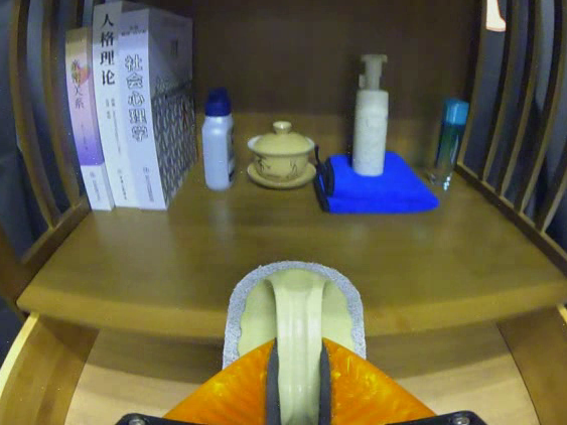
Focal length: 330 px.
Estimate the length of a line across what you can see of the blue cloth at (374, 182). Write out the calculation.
Physical size: about 13.7 cm
Edges: (315, 182), (422, 182)
Apparent size = 422 - 315 = 107 px
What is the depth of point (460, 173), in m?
0.49
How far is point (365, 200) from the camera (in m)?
0.37
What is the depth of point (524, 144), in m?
0.34
